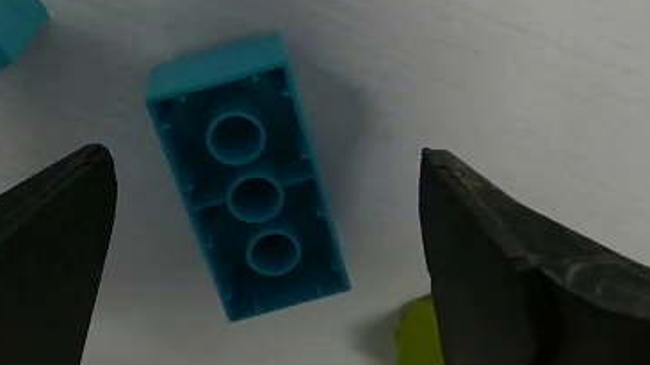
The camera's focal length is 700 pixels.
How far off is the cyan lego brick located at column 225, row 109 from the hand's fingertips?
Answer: My estimate: 14mm.
